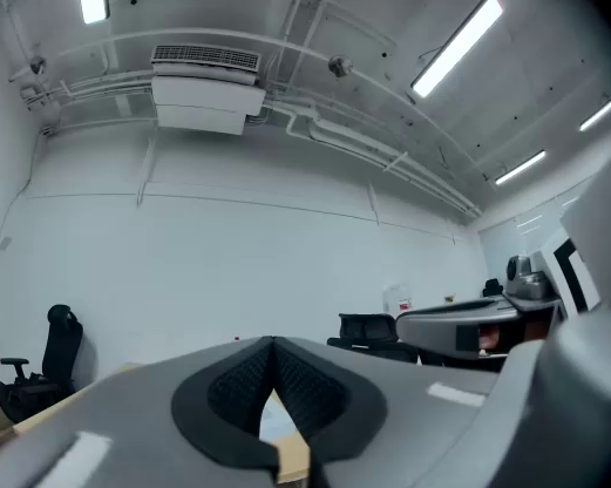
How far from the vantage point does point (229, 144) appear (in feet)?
5.663

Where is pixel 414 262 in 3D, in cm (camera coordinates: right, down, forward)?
(160.5, 25.1, 245.8)

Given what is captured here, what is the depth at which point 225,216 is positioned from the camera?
56.64 inches

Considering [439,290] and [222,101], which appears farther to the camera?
[439,290]

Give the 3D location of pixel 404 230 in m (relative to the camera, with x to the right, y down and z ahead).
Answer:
(1.488, -0.208, 2.573)

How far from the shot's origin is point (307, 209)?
1865mm

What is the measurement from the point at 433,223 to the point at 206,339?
158.36 inches

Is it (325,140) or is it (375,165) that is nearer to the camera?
(325,140)

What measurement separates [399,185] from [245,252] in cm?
290.6

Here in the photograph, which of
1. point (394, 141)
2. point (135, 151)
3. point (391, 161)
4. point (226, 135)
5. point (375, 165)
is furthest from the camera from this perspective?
point (375, 165)

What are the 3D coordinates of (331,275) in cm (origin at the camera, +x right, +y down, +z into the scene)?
(25.5, 30.2, 172.5)

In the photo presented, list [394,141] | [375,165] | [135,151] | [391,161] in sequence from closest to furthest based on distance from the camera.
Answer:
[135,151]
[391,161]
[394,141]
[375,165]

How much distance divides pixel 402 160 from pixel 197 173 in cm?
243.7

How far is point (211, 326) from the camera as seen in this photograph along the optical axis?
111.2 cm

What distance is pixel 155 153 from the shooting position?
130.6cm

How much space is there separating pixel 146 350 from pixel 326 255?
175.8cm

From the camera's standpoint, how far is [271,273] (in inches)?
57.53

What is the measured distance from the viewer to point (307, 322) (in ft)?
4.804

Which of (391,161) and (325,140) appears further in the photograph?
(391,161)

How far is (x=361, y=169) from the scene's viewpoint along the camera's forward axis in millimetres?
2605

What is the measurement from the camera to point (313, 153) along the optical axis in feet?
7.388

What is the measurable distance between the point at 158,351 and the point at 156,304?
35.2 cm

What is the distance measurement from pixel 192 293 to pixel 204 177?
3.583 feet
